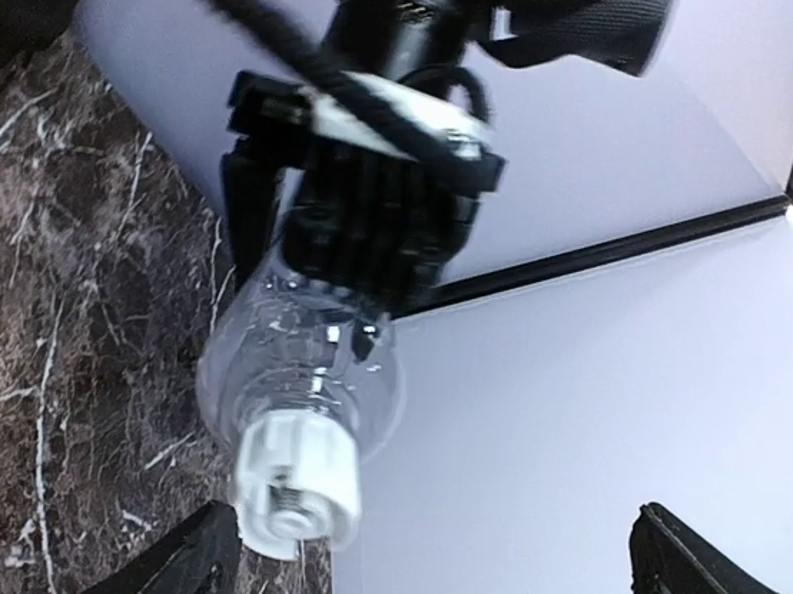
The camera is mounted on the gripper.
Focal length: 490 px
[INFO] the bottle depth: 12.0 centimetres
[INFO] the white cap z distance from camera: 10.0 centimetres
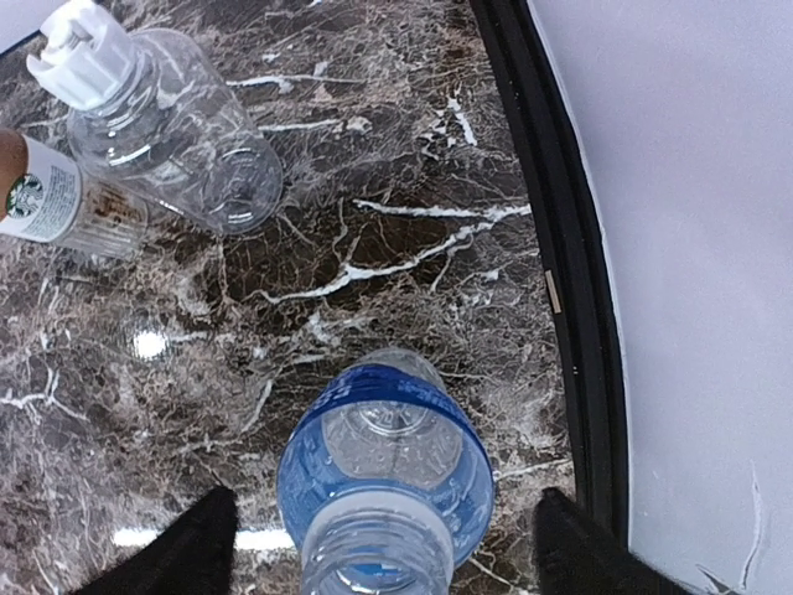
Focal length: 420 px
[INFO] the white cap depth: 9.5 centimetres
[INFO] the plain bottle @ [53, 203] z distance from camera: 17.2 centimetres
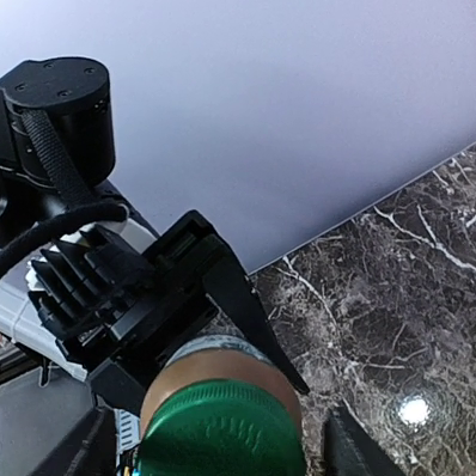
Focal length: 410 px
[INFO] the bottle @ [220, 417] depth: 8.2 centimetres
